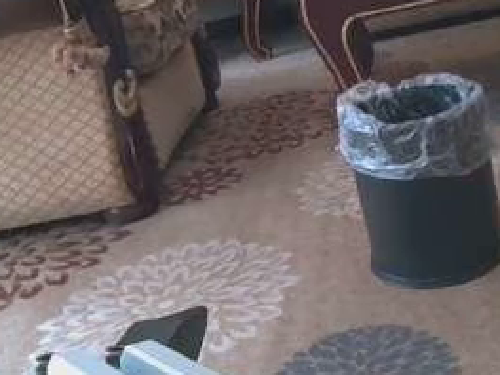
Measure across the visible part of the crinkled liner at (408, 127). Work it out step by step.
Actual size ≈ 21.2 cm
Edges: (342, 132), (486, 122)
Apparent size = √((486 − 342)² + (132 − 122)²) = 144 px
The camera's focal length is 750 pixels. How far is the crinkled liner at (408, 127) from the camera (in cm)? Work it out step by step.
Distance = focal length × actual size / apparent size = 750 × 21.2 / 144 = 110.4 cm
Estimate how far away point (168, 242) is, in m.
1.522
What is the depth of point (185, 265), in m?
1.407
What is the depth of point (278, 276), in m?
1.288
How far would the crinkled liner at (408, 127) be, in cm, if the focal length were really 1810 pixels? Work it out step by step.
Distance = focal length × actual size / apparent size = 1810 × 21.2 / 144 = 266.5 cm
